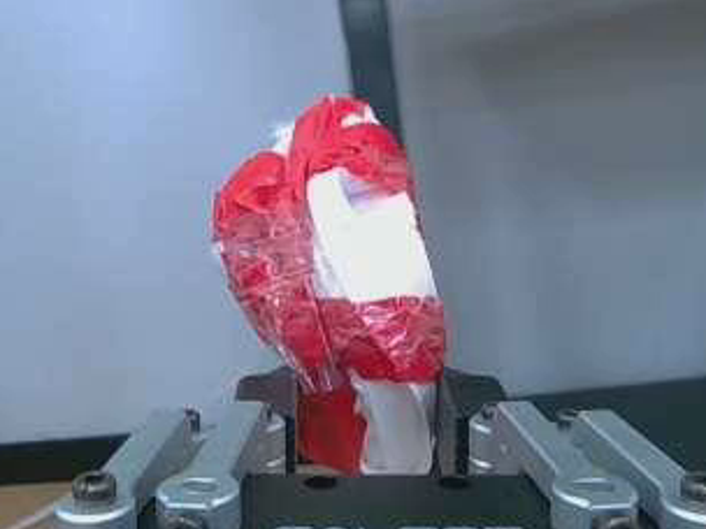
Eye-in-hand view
Next, the distance between the spot at (82,451) and the spot at (637,372). Give it in m. Round it.
Answer: 0.70
Not the pixel distance, the real one: how far is the spot at (31,284) from the spot at (623,184) (m)? Round it.
Answer: 0.73
Please give distance of the spot at (156,328) from the spot at (84,107). Give it in m. Round it.
Answer: 0.29
